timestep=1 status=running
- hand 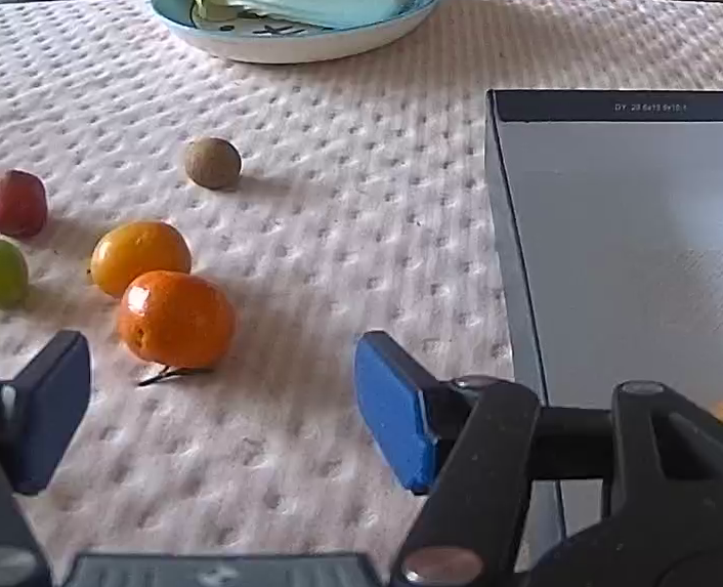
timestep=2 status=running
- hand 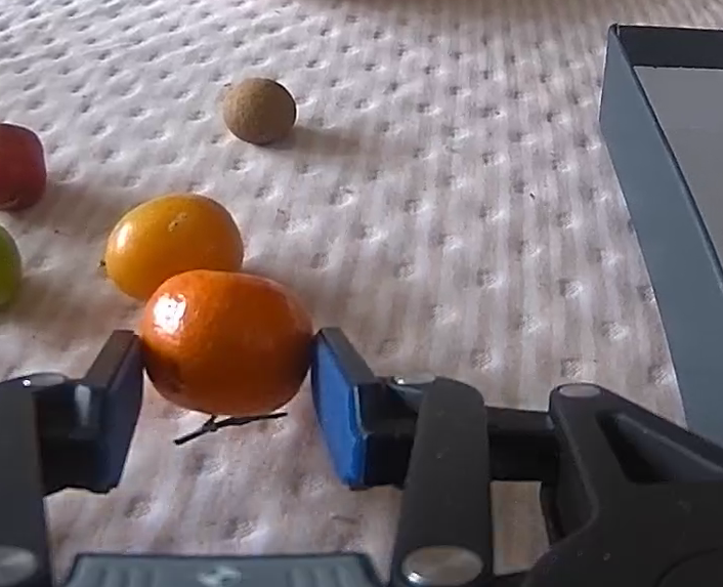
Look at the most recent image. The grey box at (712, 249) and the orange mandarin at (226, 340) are 4.5 in apart.
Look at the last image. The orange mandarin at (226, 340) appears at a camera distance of 5.2 in.
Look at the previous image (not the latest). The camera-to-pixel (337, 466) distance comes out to 9.2 in.
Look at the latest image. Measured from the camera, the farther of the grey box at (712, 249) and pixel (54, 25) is pixel (54, 25).
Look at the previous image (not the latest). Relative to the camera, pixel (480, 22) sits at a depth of 19.6 in.
